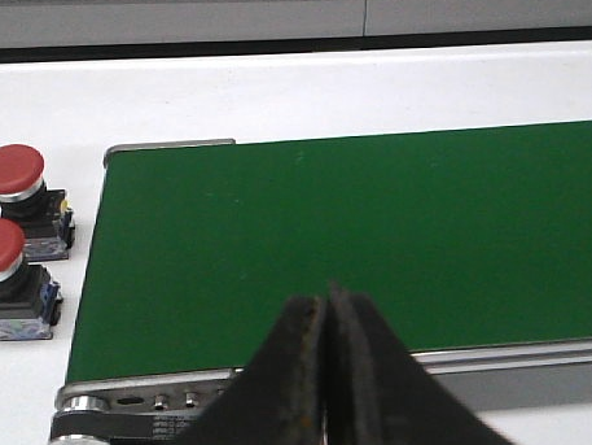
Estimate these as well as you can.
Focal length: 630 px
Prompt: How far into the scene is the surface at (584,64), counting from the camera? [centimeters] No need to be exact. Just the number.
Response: 54

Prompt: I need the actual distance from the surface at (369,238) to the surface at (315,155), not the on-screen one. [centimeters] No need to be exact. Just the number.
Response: 7

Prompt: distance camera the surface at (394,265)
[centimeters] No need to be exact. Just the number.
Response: 33

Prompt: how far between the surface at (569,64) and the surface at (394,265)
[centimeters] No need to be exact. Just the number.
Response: 33

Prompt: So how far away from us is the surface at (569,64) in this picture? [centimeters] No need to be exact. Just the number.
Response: 54

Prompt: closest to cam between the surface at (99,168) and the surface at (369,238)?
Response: surface at (369,238)

